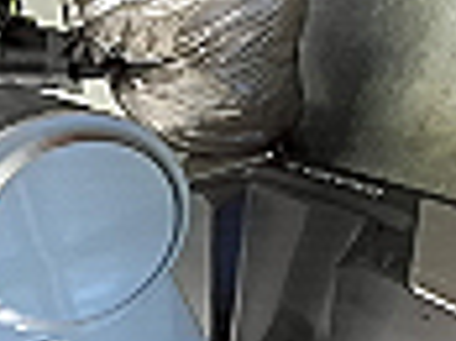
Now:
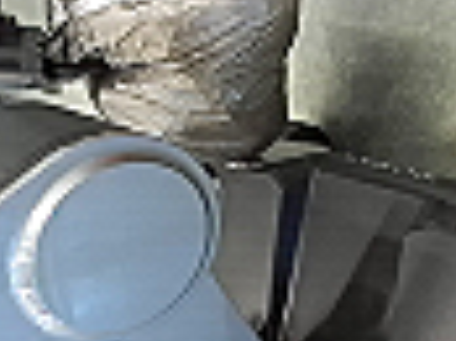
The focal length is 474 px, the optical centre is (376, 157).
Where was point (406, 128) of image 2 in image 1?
[363, 122]
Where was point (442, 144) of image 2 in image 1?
[404, 138]
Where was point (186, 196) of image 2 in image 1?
moved
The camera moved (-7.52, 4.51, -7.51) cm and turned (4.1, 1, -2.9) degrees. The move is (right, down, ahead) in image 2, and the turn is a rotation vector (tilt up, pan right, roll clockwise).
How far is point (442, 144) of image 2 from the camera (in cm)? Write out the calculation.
In image 1: (404, 138)
Lens distortion: small
Without the rotation = (404, 138) rotated by (-4.1, -1, 2.9) degrees = (396, 173)
Disparity in x = 396 - 442 = -46 px
Pixels from centre = 396 - 376 = 20 px
Depth = (focal length * move right - pixels from centre * move ahead) / disparity = (474 * (-7.52) - 20 * (-7.51)) / (-46) = (-3564.48 - (-150.2)) / (-46) = -3414.28 / (-46) = 74.2 cm
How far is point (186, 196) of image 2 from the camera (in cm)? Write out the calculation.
In image 1: it moved, so can't triangulate
Estimated depth ~ 29.5 cm
